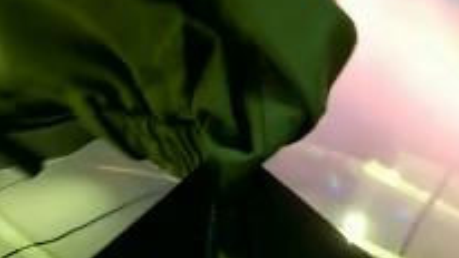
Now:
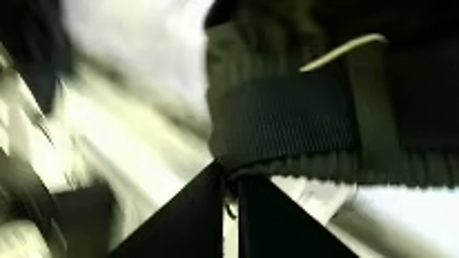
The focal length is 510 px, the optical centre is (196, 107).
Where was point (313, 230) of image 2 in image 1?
on the gripper
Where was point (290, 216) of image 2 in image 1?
on the gripper
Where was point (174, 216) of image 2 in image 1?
on the gripper
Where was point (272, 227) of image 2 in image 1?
on the gripper
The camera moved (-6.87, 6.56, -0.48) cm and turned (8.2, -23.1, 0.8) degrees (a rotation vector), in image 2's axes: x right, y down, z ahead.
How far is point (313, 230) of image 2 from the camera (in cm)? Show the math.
Same point in image 1: it moves with the camera, so can't triangulate
Estimated depth ≈ 11.9 cm
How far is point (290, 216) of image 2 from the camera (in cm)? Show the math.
Same point in image 1: it moves with the camera, so can't triangulate
Estimated depth ≈ 12.5 cm
